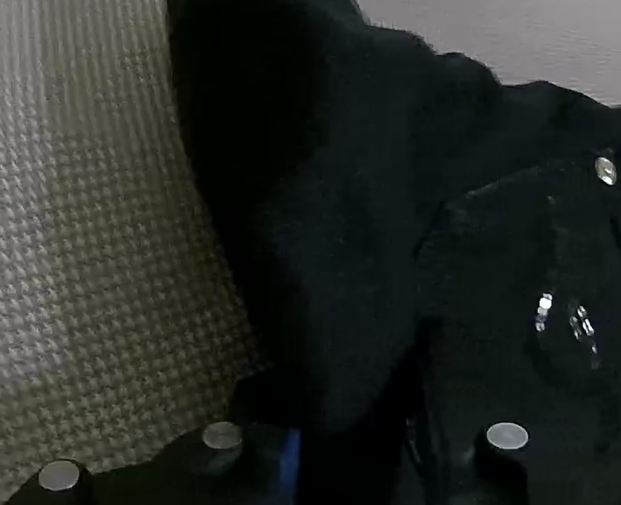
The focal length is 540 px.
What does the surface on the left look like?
It is a beige or grey surface with a small, repeating woven-looking pattern.
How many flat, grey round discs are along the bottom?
There are three grey round discs along the bottom.
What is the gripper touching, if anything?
It's too dark to tell for sure, but the gripper is right by some black fabric and may be touching it.
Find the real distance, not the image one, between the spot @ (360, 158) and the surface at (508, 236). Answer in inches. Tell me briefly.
Looks like 2.3 in.
